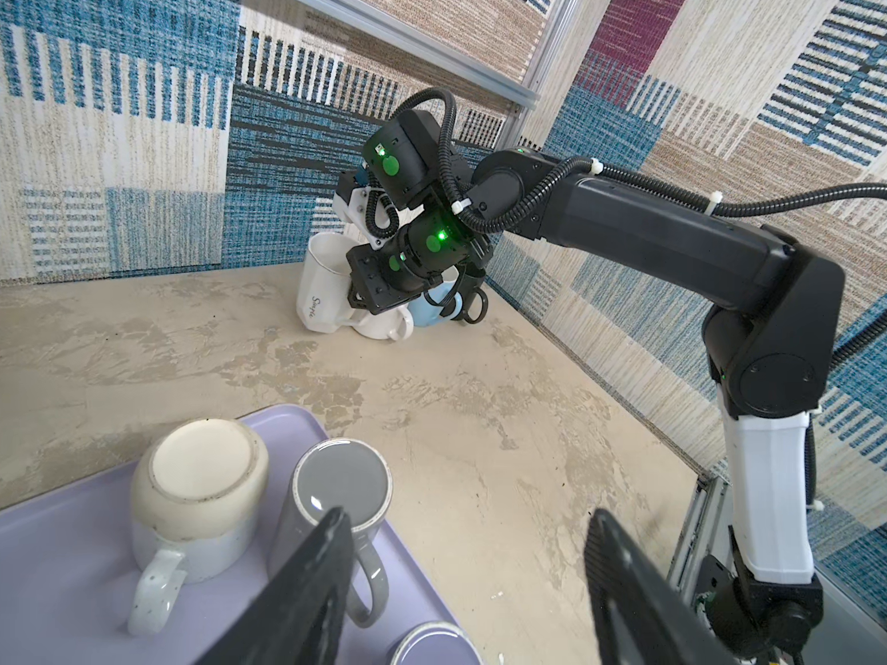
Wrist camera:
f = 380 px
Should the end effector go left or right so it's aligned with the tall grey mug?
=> left
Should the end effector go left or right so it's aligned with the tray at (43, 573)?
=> left
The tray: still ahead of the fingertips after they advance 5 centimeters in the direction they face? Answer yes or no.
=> yes
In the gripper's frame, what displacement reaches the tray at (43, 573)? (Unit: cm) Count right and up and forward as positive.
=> [-30.4, -19.3, 10.8]
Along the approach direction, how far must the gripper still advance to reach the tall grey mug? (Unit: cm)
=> 15.5
